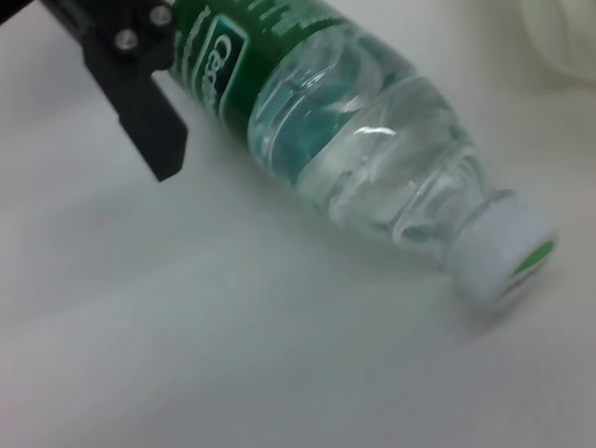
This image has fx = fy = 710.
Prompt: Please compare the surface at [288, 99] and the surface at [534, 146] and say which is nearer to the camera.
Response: surface at [288, 99]

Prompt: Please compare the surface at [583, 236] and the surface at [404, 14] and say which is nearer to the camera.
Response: surface at [583, 236]

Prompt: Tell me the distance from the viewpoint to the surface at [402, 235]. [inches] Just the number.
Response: 8.7

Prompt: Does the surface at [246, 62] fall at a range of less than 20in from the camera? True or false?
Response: True

